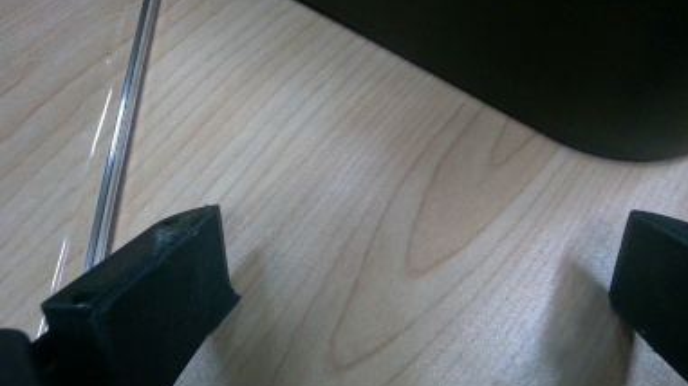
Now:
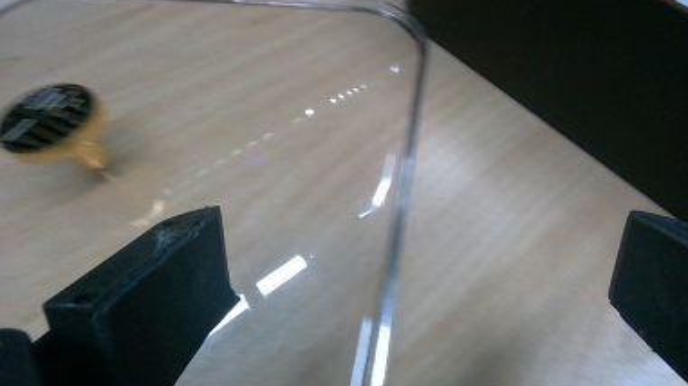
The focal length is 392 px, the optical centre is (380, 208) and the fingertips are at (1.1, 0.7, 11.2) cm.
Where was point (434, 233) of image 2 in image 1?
[170, 173]
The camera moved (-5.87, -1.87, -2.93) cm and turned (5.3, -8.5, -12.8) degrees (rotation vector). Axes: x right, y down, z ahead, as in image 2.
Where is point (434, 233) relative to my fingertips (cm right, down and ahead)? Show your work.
Match in image 1: (170, 173)
Lens distortion: small
Corrected for the turn = (170, 173) rotated by (-5.3, 8.5, 12.8) degrees = (249, 174)
Parallax in x = 249 - 434 = -185 px
Pixels from centre = 249 - 380 = -131 px
Depth = (focal length × move right - pixels from centre × move ahead) / parallax = (392 × (-5.87) - (-131) × (-2.93)) / (-185) = (-2301.04 - 383.83) / (-185) = -2684.87 / (-185) = 14.5 cm
Right of the camera = (x - centre x) × depth / focal length = (434 - 380) × 14.5 / 392 = 2.0 cm
Down from the camera = (y - centre y) × depth / focal length = (233 - 208) × 14.5 / 392 = 0.9 cm
From the fingertips = (right, down, depth) - fingertips = (2.0, 0.9, 14.5) - (1.1, 0.7, 11.2) = (0.9, 0.2, 3.3) cm
Between the fingers? no
